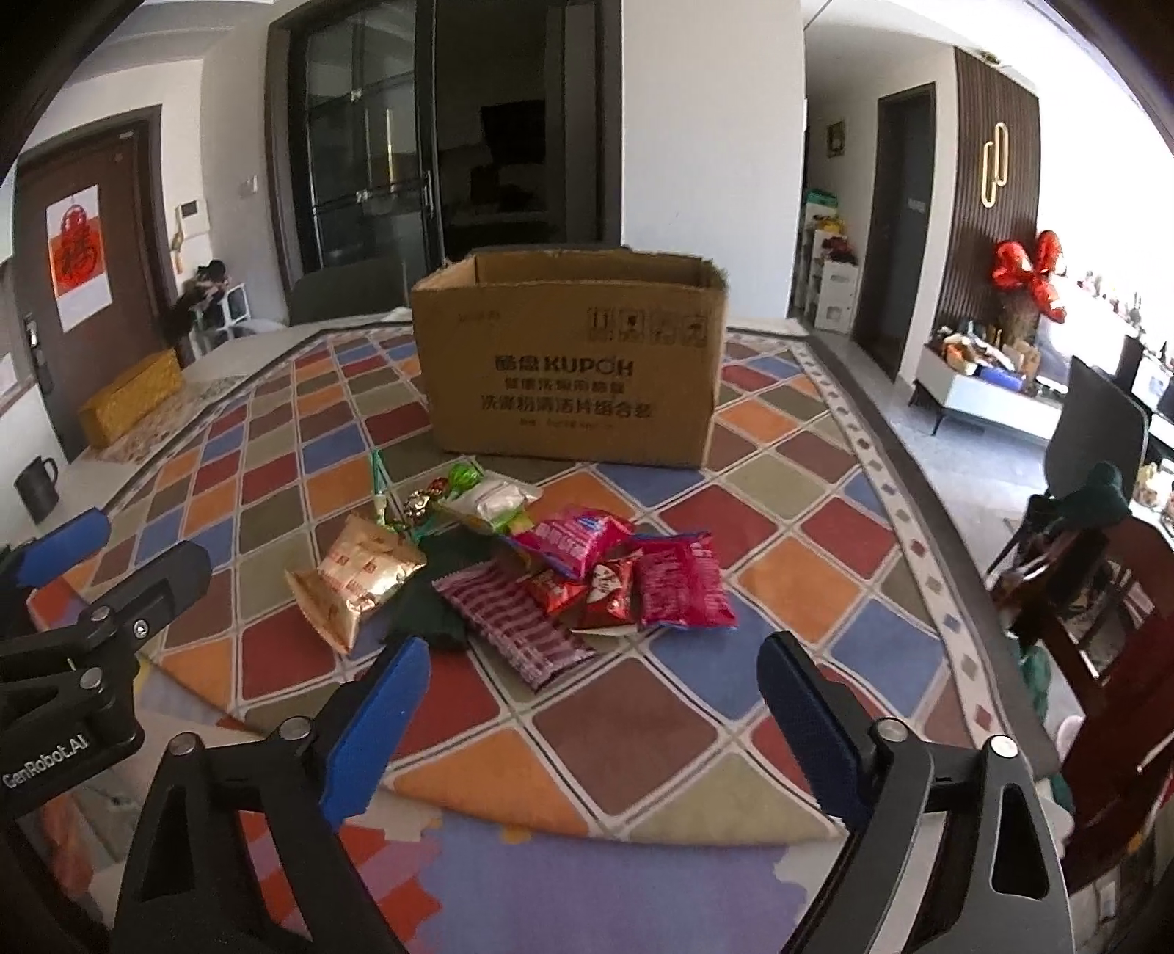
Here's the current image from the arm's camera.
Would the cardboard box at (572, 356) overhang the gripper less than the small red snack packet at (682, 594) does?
No.
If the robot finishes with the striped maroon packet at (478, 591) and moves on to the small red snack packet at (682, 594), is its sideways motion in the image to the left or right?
Right.
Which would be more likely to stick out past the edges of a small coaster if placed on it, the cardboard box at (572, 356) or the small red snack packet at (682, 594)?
The cardboard box.
